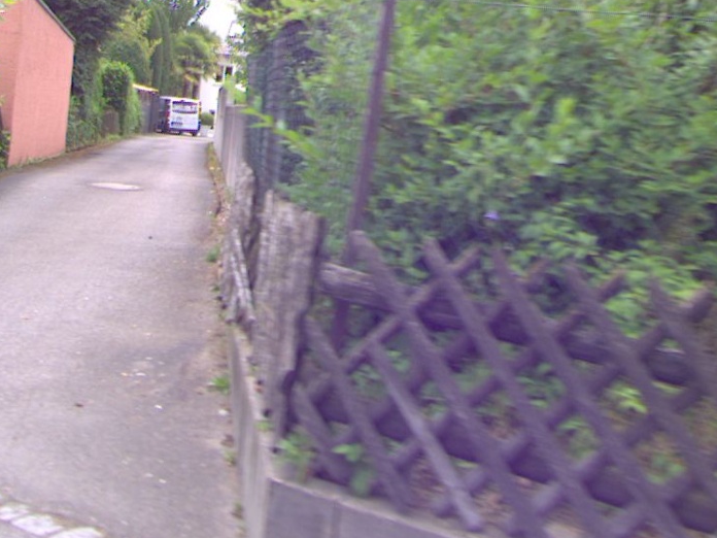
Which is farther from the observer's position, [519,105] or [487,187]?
[519,105]

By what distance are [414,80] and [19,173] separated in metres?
12.1

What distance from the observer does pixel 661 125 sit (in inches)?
139

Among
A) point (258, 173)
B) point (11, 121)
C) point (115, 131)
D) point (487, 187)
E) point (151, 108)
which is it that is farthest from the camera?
point (151, 108)

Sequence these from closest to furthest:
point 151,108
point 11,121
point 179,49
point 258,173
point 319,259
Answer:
point 319,259, point 258,173, point 11,121, point 151,108, point 179,49

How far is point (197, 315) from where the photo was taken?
274 inches

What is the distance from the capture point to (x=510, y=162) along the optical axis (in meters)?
3.23

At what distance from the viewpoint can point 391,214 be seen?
362cm

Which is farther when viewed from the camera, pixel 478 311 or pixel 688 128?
pixel 688 128

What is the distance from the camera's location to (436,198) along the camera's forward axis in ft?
11.4

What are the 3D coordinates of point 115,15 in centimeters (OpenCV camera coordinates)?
(-567, -567, 2329)

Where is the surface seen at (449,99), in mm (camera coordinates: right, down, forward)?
(316, -566, 3477)

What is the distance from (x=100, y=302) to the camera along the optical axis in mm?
7001

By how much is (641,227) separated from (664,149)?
31cm

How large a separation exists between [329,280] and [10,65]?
1298 cm

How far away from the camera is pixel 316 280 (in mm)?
3016

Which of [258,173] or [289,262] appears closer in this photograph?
[289,262]

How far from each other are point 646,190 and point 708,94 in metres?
0.64

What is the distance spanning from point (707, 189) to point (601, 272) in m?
0.43

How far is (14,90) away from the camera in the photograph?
14.6 metres

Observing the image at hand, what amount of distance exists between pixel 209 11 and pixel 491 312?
6705 cm

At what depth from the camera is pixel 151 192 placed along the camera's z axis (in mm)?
13880

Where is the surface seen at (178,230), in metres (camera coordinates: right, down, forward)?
(-1.92, -0.41, 10.89)
